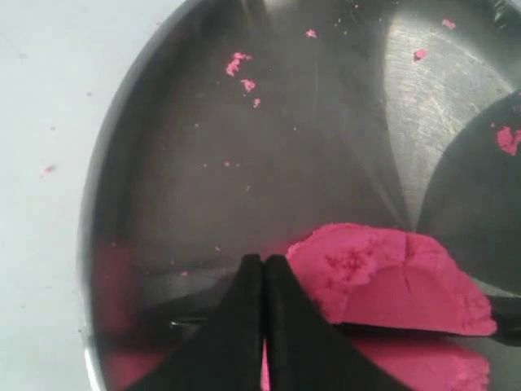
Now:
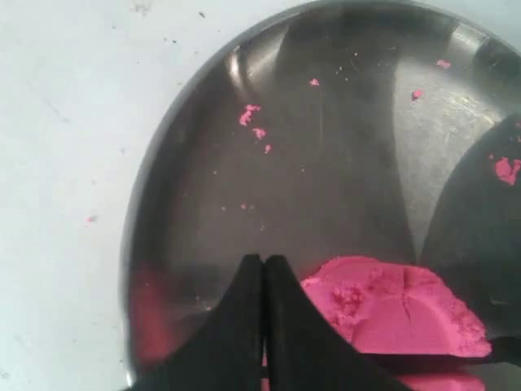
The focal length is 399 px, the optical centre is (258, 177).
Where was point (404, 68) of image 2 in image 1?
[407, 25]
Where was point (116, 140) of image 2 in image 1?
[83, 83]
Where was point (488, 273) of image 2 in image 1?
[485, 247]
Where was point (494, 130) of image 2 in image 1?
[498, 98]
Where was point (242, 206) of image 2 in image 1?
[226, 163]
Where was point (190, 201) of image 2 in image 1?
[168, 156]
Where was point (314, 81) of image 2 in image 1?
[311, 31]
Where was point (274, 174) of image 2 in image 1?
[263, 132]
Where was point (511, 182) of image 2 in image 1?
[512, 153]
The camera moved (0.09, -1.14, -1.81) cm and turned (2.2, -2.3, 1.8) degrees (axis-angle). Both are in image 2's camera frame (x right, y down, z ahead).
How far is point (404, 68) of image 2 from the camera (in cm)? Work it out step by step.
Match in image 1: (407, 25)
Lens distortion: small
Without the rotation = (407, 25) rotated by (-2.2, 2.3, -1.8) degrees = (419, 35)
Parallax in y = 35 - 68 = -33 px
Pixels from centre = 35 - 177 = -142 px
Depth = (focal length * move down - pixels from centre * move ahead) / parallax = (399 * (-1.14) - (-142) * (-1.81)) / (-33) = (-454.86 - 257.02) / (-33) = -711.88 / (-33) = 21.6 cm
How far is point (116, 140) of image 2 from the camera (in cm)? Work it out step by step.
Match in image 1: (83, 83)
Lens distortion: small
Without the rotation = (83, 83) rotated by (-2.2, 2.3, -1.8) degrees = (101, 106)
Parallax in y = 106 - 140 = -34 px
Pixels from centre = 106 - 177 = -71 px
Depth = (focal length * move down - pixels from centre * move ahead) / parallax = (399 * (-1.14) - (-71) * (-1.81)) / (-34) = (-454.86 - 128.51) / (-34) = -583.37 / (-34) = 17.2 cm
